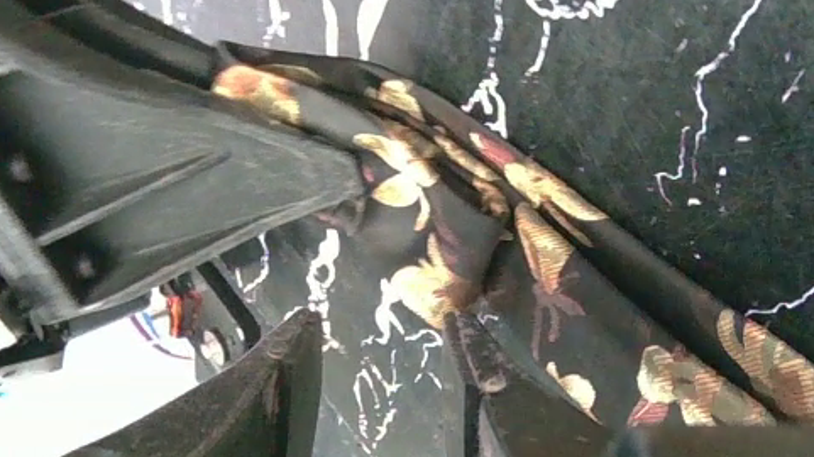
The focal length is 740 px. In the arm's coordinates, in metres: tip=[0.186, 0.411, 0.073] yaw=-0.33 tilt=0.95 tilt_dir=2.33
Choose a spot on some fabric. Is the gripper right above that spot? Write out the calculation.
Fabric: pixel (481, 237)
Going straight down, the gripper lands at: (515, 261)
Gap right in the picture ≈ -0.006 m
Gap up in the picture ≈ 0.005 m
Picture right, in the arm's axes = (cos(yaw), sin(yaw)) = (cos(-0.33), sin(-0.33)) = (0.946, -0.324)
Picture up, in the arm's axes = (-sin(yaw), cos(yaw)) = (0.324, 0.946)
Move = gap right × picture right + gap up × picture up = -0.006 × (0.946, -0.324) + 0.005 × (0.324, 0.946) = (-0.004, 0.007) m
Target = tip + move = (0.186, 0.411) + (-0.004, 0.007) = (0.182, 0.418) m
Distance to move = √((-0.004)² + 0.007²) = 0.008 m
Lined up (within 0.02 m)? 0.008 < 0.02, so yes
